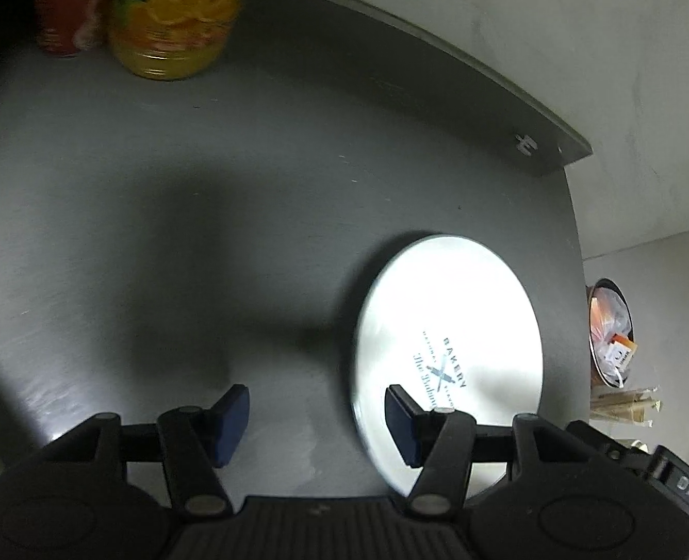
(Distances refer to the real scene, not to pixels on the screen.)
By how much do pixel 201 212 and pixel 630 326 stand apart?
2.516 ft

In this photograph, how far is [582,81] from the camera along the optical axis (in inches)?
11.17

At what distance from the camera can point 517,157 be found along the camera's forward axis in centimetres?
35.8

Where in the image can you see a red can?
(64, 3)

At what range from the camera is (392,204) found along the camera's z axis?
261mm

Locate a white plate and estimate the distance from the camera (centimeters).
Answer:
(452, 329), 25.9 centimeters

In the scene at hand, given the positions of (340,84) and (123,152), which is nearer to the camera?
(123,152)

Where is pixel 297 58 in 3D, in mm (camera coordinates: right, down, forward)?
(-31, -159, 246)

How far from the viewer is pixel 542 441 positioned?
3.35 inches

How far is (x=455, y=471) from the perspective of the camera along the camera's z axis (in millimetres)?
70

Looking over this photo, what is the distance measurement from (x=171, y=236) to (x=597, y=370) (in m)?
0.684

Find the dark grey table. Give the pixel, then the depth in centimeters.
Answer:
[167,214], 18.7 centimeters

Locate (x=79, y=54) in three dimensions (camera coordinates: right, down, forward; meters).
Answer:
(-0.161, -0.145, 0.170)

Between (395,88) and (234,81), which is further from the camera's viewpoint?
(395,88)

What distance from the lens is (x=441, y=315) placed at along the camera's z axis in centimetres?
25.6

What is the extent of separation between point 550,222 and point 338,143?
25.2cm

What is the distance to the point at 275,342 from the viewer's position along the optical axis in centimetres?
20.4

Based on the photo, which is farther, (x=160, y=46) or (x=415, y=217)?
(x=415, y=217)

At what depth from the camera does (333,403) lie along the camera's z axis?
0.698 ft

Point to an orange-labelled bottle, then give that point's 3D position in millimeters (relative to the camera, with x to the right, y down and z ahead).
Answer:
(178, 19), at (-79, -131, 148)

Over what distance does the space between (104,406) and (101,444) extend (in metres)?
0.103
